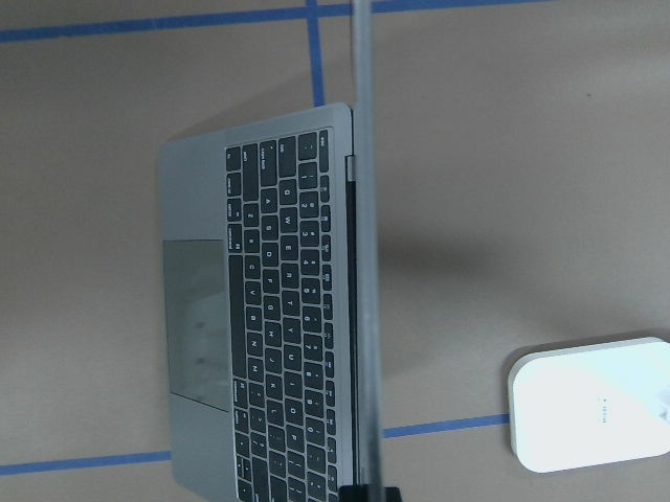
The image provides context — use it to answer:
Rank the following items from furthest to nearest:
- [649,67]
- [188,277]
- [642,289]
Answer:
[642,289]
[649,67]
[188,277]

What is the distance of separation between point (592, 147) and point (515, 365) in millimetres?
219

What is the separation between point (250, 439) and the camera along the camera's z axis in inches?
13.49

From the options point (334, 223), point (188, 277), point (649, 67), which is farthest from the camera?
point (649, 67)

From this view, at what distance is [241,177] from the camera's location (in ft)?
1.118

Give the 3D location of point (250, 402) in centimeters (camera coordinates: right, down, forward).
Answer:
(-5.9, 10.5, 34.2)

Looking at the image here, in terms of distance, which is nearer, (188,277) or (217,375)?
(217,375)

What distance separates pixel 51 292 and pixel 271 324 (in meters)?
0.257

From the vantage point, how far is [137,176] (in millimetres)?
438

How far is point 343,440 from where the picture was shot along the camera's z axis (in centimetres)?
26.9

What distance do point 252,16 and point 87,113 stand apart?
0.169 m

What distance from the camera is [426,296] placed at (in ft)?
1.513

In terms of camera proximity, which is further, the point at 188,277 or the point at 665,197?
the point at 665,197

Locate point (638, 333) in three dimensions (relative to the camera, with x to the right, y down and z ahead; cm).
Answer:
(30.1, 7.9, 48.1)

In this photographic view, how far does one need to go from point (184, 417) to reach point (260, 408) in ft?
0.448

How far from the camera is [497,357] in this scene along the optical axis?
47.5cm

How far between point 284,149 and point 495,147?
234 millimetres

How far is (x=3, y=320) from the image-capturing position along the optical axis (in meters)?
0.450

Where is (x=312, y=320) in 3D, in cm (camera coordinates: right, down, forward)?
(-1.3, 4.0, 28.5)

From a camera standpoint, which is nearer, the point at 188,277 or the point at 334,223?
the point at 334,223

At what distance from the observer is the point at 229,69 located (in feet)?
1.406

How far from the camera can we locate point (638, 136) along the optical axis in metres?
0.453

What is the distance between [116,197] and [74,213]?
4.1 cm
